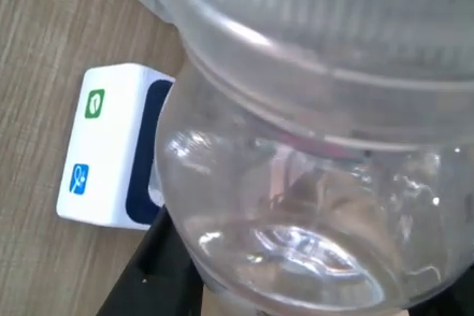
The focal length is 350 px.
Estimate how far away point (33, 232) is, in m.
0.212
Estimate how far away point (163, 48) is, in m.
0.272
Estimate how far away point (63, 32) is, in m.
0.219
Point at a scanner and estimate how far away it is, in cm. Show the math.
Pixel: (113, 153)
Endpoints: (104, 225), (136, 64)
Apparent span = √((136 - 104)² + (225 - 64)²) = 164 px
Actual span ≈ 9.4 cm
Depth = focal length × actual span / apparent span = 350 × 9.4 / 164 = 20.1 cm
